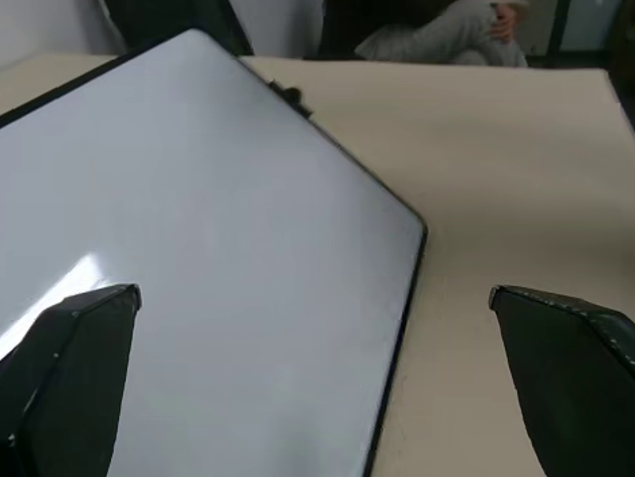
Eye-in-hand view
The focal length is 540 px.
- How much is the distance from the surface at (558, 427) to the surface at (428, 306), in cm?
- Just about 22.7 centimeters.
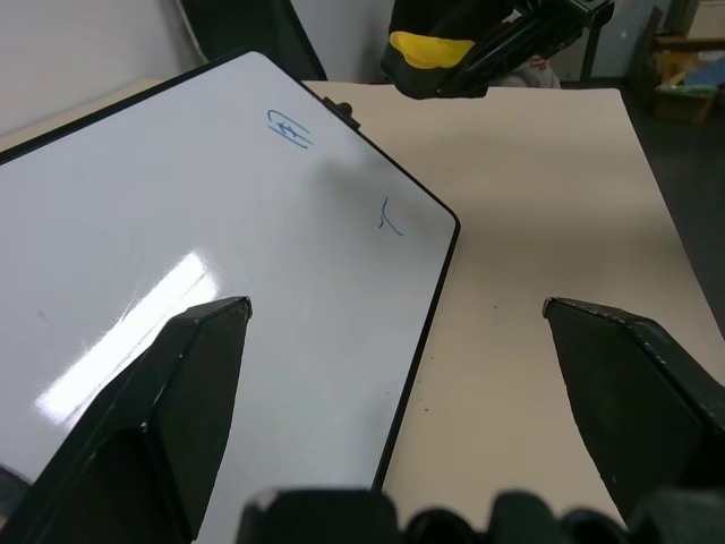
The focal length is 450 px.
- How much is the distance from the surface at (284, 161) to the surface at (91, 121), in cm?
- Just about 10.2 centimeters.
